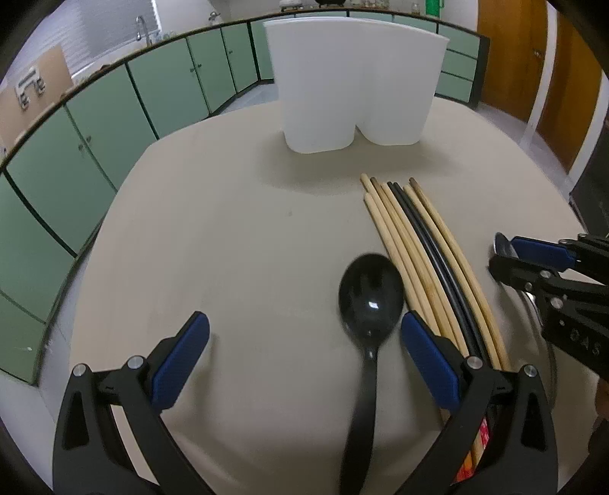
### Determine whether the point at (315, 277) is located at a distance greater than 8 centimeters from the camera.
Yep

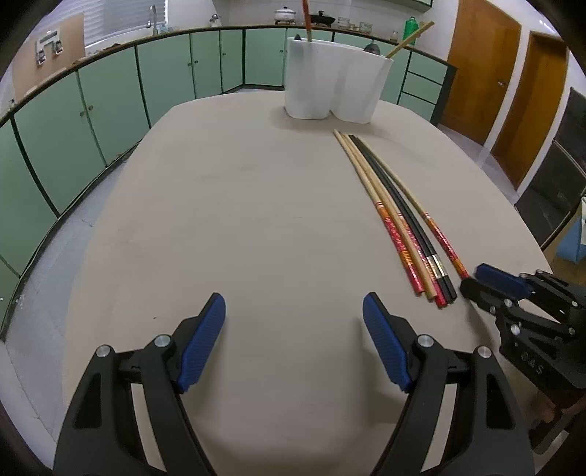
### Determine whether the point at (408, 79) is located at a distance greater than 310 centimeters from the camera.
Nope

